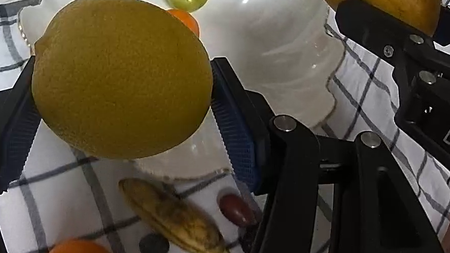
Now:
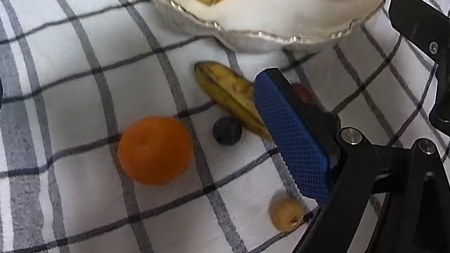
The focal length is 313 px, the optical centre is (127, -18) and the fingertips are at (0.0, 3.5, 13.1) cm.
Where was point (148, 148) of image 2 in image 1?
out of view
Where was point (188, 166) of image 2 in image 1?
out of view
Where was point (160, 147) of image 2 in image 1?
out of view
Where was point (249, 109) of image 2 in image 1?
[173, 232]
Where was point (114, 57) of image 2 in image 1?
[40, 168]
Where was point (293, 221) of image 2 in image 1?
out of view
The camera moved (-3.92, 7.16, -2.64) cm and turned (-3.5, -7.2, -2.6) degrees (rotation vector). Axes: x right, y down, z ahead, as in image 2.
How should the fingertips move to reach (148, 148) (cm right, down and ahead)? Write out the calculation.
Match in image 1: out of view, so can't triangulate
Depth by eye ≈ 16.6 cm
Right of the camera ≈ 1.2 cm
Down from the camera ≈ 9.8 cm
Offset = (right, down, depth) − fingertips = (1.2, 9.8, 16.6) − (0.0, 3.5, 13.1) = (1.2, 6.3, 3.5) cm
Would closing now pinch that exact spot? no
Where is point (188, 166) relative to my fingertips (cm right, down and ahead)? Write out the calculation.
Match in image 1: out of view, so can't triangulate
Depth by eye ≈ 16.9 cm
Right of the camera ≈ 3.8 cm
Down from the camera ≈ 11.5 cm
Offset = (right, down, depth) − fingertips = (3.8, 11.5, 16.9) − (0.0, 3.5, 13.1) = (3.8, 8.0, 3.8) cm
Would closing now pinch that exact spot? no
